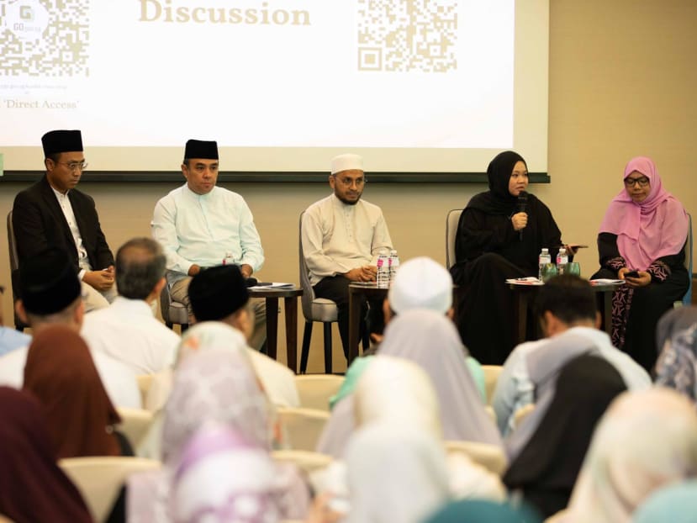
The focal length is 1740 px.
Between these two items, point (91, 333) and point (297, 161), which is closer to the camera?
point (91, 333)

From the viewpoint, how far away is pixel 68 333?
155 inches

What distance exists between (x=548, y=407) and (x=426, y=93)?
766cm

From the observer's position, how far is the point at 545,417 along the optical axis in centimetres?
374

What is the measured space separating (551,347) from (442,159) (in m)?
6.88

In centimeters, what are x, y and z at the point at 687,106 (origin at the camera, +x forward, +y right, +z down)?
(1206, 235, -108)

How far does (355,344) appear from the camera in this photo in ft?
30.7

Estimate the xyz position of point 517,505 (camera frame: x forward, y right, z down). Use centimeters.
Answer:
(346, 34, 49)

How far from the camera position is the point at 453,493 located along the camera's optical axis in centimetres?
298

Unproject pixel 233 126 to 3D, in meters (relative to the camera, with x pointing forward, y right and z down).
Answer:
(11.03, -0.73, -0.86)

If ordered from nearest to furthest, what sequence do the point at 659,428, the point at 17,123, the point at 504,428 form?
the point at 659,428
the point at 504,428
the point at 17,123

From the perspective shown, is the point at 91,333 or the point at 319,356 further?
the point at 319,356

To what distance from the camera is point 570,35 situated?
11.8 metres

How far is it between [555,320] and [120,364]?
130cm

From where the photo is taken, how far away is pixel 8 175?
10662mm

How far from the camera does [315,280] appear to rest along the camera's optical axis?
1022cm

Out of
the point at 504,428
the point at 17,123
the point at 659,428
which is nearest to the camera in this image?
the point at 659,428

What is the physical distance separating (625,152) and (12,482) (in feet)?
31.0

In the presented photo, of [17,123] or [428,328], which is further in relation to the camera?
[17,123]

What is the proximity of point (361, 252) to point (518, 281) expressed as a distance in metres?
1.58

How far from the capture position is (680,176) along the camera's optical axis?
12125 millimetres

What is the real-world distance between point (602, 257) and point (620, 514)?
8081 mm

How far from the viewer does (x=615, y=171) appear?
12.0 meters
